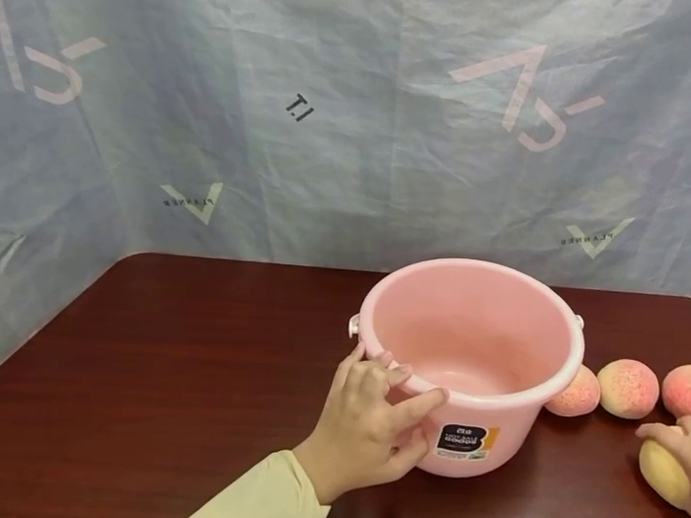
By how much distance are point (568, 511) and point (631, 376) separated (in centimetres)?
17.6

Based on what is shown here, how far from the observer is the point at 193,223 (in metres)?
0.82

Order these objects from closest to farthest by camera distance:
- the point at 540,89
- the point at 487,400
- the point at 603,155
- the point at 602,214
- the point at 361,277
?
1. the point at 487,400
2. the point at 540,89
3. the point at 603,155
4. the point at 602,214
5. the point at 361,277

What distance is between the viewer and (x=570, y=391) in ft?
1.65

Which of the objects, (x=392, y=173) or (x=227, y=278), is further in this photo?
(x=227, y=278)

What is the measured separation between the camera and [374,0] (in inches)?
19.48

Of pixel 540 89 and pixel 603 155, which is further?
pixel 603 155

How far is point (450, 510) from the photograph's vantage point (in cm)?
47.4

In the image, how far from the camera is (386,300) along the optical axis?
21.39 inches

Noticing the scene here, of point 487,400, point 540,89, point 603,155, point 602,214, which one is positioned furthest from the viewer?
point 602,214

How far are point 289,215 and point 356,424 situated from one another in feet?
1.43

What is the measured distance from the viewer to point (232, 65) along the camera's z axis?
592mm

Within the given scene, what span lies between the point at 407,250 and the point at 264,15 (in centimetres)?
41.1

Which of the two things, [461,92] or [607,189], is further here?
[607,189]

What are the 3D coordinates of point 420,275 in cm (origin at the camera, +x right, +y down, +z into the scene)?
(8.4, 2.2, 52.4)

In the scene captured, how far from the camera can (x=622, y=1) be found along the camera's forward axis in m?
0.43

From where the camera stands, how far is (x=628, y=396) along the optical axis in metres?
0.50

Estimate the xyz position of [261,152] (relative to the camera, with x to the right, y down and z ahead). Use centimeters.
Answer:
(-11.3, -16.4, 66.9)

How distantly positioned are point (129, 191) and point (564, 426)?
2.361ft

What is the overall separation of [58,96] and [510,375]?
695mm

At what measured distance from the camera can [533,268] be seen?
729 mm

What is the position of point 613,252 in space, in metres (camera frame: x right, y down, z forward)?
(0.432, -0.009, 0.698)

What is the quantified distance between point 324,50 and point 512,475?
0.57 meters
